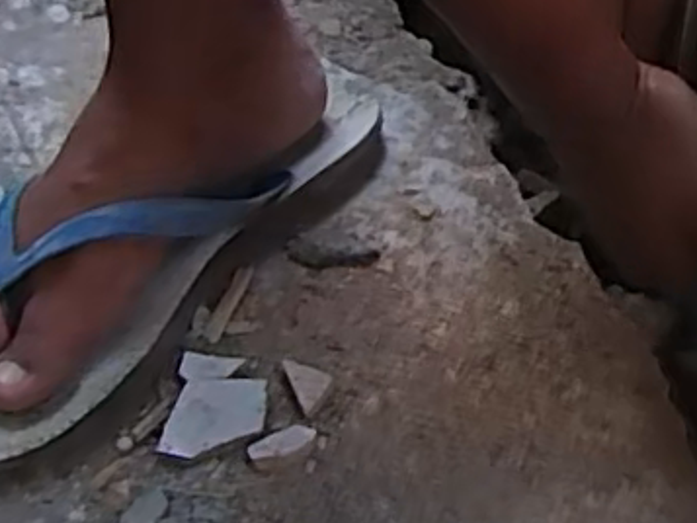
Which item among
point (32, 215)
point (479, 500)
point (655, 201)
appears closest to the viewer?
point (655, 201)

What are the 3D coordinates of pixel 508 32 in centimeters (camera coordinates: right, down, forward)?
(5.3, -7.6, 36.5)

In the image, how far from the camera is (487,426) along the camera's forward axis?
0.459 metres

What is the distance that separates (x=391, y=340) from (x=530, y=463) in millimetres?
86

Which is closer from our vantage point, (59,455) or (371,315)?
(59,455)

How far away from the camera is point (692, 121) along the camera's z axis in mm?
391

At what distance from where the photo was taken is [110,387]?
464 mm

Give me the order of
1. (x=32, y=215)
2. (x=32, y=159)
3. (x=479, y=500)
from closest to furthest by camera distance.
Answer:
(x=479, y=500) → (x=32, y=215) → (x=32, y=159)

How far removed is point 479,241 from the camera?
1.736 feet

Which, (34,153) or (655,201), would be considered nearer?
(655,201)

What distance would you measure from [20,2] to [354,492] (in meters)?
0.385

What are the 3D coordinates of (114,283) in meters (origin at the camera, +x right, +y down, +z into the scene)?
(-0.097, 0.010, 0.477)

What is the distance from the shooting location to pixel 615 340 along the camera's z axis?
1.586 feet

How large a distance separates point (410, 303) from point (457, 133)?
116 millimetres

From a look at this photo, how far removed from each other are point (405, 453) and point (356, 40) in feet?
0.925

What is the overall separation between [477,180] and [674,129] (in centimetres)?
17.3

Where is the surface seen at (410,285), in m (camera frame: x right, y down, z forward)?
(0.029, 0.011, 0.513)

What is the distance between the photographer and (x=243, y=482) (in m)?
0.445

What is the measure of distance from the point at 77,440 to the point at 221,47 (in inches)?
6.80

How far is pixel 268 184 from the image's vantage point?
0.531 metres

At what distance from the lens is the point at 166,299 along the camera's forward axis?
49.1 centimetres

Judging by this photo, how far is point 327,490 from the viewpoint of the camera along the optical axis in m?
0.444

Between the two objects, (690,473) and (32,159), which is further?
(32,159)
